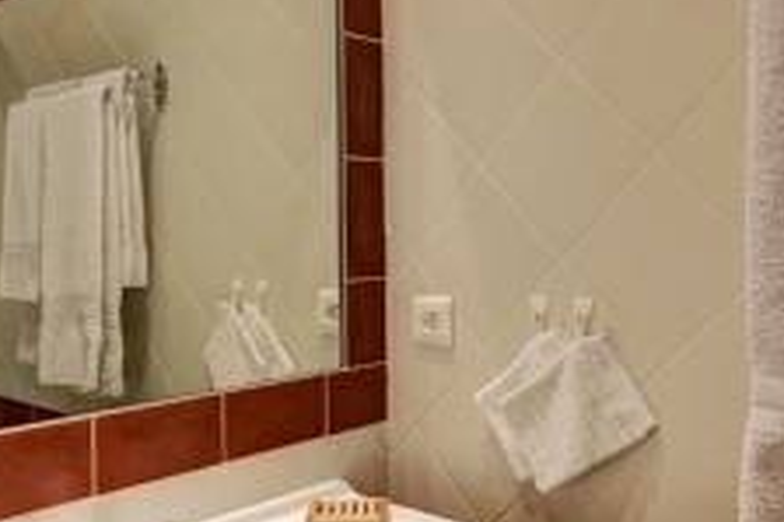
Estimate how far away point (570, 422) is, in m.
1.244
